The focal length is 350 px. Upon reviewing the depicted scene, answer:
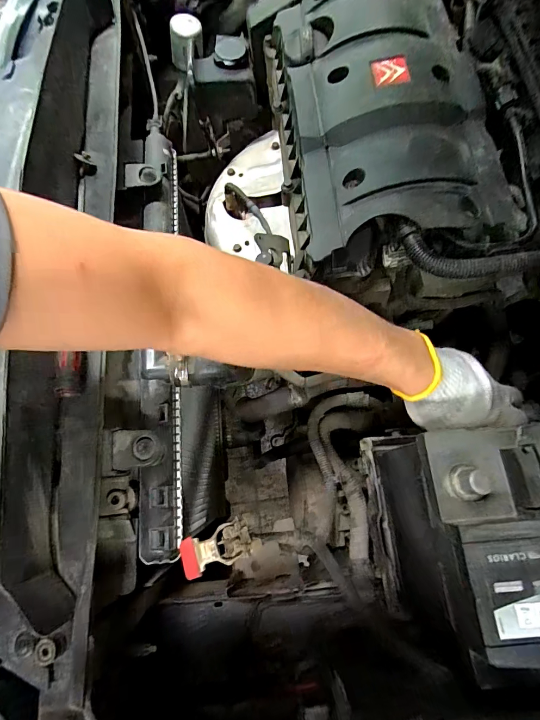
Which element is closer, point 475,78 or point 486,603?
point 486,603

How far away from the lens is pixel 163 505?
34.5 cm

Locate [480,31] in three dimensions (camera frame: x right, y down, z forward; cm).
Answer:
(23.9, -37.1, 42.4)

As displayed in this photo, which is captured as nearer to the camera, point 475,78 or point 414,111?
point 414,111

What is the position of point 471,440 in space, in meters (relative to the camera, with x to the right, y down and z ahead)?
(0.163, 0.067, 0.285)

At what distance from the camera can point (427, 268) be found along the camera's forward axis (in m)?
0.342

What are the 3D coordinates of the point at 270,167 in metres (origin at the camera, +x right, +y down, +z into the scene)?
(-0.002, -0.300, 0.569)

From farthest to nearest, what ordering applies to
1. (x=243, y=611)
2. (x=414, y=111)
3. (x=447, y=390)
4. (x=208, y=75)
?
(x=208, y=75), (x=243, y=611), (x=414, y=111), (x=447, y=390)

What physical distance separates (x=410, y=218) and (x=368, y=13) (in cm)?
28.3

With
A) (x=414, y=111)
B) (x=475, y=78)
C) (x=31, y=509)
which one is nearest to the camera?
(x=31, y=509)

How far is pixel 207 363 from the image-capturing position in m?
0.386

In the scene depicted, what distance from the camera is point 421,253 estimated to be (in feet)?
1.125

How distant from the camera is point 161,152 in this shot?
1.624 ft

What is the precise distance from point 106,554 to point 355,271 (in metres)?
0.406

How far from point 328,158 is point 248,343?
25.6cm

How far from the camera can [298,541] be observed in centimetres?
35.3

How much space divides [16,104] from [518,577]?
2.808 feet

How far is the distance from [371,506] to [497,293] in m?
0.311

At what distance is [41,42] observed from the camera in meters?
0.585

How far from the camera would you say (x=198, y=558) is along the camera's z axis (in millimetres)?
271

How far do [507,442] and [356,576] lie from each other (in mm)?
263

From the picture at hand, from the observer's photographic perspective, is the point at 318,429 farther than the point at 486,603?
Yes

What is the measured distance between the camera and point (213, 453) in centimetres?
67.4
